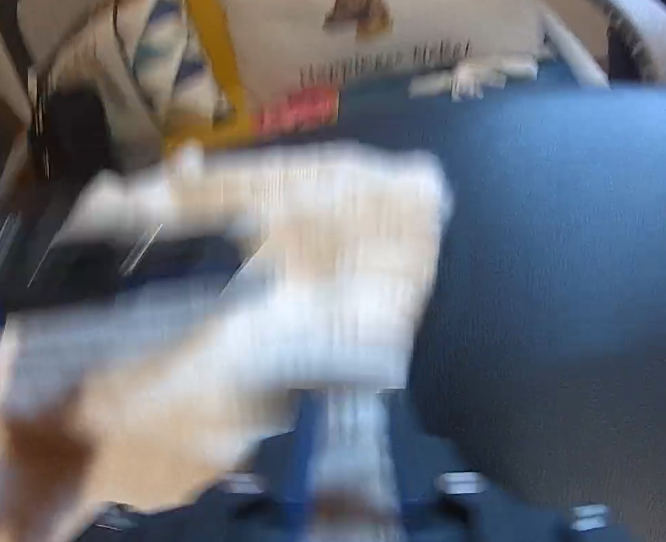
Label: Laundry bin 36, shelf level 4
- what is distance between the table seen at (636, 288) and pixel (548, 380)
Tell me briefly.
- The distance of the table seen at (636, 288) from pixel (548, 380) is about 7.0 centimetres.
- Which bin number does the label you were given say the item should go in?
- The label says it should go in laundry bin 36.
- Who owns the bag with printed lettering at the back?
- I can't tell who owns it from a photo.
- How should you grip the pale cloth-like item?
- Pinch a fold gently and lift slowly.
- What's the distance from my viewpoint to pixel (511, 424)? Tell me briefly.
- Along the camera's viewing axis, pixel (511, 424) is 16.7 centimetres out.
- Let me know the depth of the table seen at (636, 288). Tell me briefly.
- The depth of the table seen at (636, 288) is 17.6 centimetres.
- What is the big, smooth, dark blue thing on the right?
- It looks like a tabletop.
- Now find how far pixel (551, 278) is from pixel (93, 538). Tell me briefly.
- As the crow flies, pixel (93, 538) to pixel (551, 278) is 21.7 centimetres.
